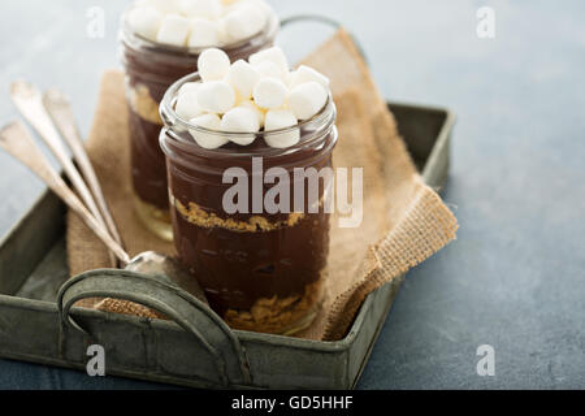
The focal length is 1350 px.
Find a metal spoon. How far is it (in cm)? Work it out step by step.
Location: (53, 143)
Edge pixels: (17, 81), (116, 264)
Apparent size = √((116 − 17)² + (264 − 81)²) = 208 px
Real size ≈ 11.1 cm
Depth = focal length × real size / apparent size = 1350 × 11.1 / 208 = 72.0 cm
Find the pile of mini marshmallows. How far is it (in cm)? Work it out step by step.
Location: (251, 99)
Edge pixels: (176, 104), (329, 92)
Apparent size = √((329 − 176)² + (104 − 92)²) = 153 px
Real size ≈ 6.5 cm
Depth = focal length × real size / apparent size = 1350 × 6.5 / 153 = 57.4 cm
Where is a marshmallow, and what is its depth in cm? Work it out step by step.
Location: (307, 100)
Edge pixels: (293, 111), (324, 89)
Apparent size = √((324 − 293)² + (111 − 89)²) = 38 px
Real size ≈ 1.6 cm
Depth = focal length × real size / apparent size = 1350 × 1.6 / 38 = 56.8 cm
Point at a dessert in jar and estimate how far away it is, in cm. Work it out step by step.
Location: (254, 157)
Edge pixels: (241, 61), (264, 332)
Apparent size = √((264 − 241)² + (332 − 61)²) = 272 px
Real size ≈ 11.7 cm
Depth = focal length × real size / apparent size = 1350 × 11.7 / 272 = 58.1 cm
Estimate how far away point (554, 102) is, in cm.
82.7
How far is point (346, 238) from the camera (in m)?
0.69
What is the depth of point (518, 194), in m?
0.73
